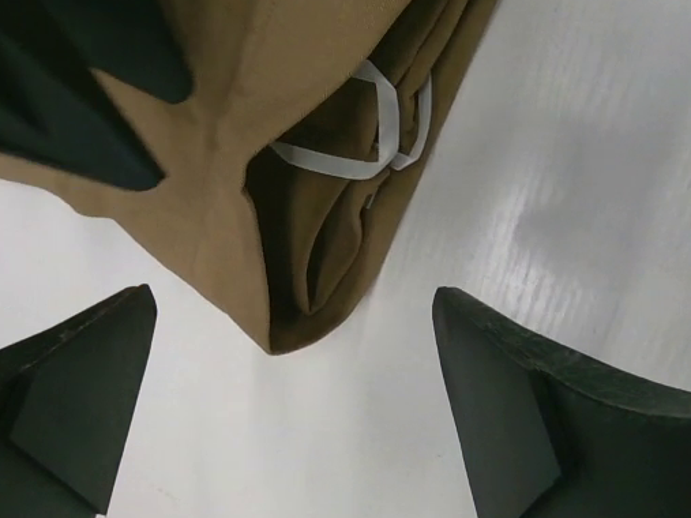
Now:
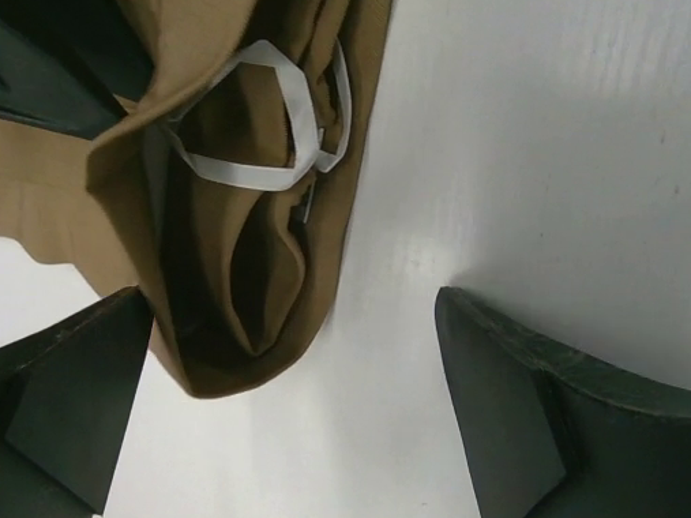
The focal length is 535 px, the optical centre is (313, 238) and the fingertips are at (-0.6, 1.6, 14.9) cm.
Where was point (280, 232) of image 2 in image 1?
[352, 215]
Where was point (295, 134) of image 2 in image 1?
[380, 137]
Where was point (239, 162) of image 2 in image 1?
[331, 153]
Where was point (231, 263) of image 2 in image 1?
[315, 238]
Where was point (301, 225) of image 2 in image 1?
[365, 210]
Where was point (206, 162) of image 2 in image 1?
[301, 152]
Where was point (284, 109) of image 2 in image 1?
[376, 116]
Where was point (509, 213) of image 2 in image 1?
[542, 219]
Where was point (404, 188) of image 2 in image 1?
[456, 189]
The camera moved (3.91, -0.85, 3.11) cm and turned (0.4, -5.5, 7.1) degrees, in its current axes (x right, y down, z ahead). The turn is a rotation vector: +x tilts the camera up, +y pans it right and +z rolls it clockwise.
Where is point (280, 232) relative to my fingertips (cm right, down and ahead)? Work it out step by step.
Match in image 1: (352, 215)
Lens distortion: small
Without the rotation = (352, 215) rotated by (-0.4, 5.5, -7.1) degrees = (401, 211)
Disparity in x = 401 - 280 = 121 px
Pixels from centre = 401 - 313 = 88 px
Depth = (focal length * move right - pixels from centre * move ahead) / disparity = (535 * 3.91 - 88 * 3.11) / 121 = (2091.85 - 273.68) / 121 = 1818.17 / 121 = 15.0 cm
Right of the camera = (x - centre x) * depth / focal length = (280 - 313) * 15.0 / 535 = -0.9 cm
Down from the camera = (y - centre y) * depth / focal length = (232 - 238) * 15.0 / 535 = -0.2 cm
Offset = (right, down, depth) - fingertips = (-0.9, -0.2, 15.0) - (-0.6, 1.6, 14.9) = (-0.3, -1.8, 0.1) cm
If I closed now, would that point be between the fingertips? maybe
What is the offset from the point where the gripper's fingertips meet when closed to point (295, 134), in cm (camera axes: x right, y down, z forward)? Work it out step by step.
Match in image 1: (380, 137)
Lens distortion: small
Without the rotation = (380, 137) rotated by (-0.4, 5.5, -7.1) degrees = (420, 128)
Disparity in x = 420 - 295 = 125 px
Pixels from centre = 420 - 313 = 107 px
Depth = (focal length * move right - pixels from centre * move ahead) / disparity = (535 * 3.91 - 107 * 3.11) / 125 = (2091.85 - 332.77) / 125 = 1759.08 / 125 = 14.1 cm
Right of the camera = (x - centre x) * depth / focal length = (295 - 313) * 14.1 / 535 = -0.5 cm
Down from the camera = (y - centre y) * depth / focal length = (134 - 238) * 14.1 / 535 = -2.7 cm
Offset = (right, down, depth) - fingertips = (-0.5, -2.7, 14.1) - (-0.6, 1.6, 14.9) = (0.1, -4.3, -0.8) cm
If I closed now, would that point be between the fingertips? no
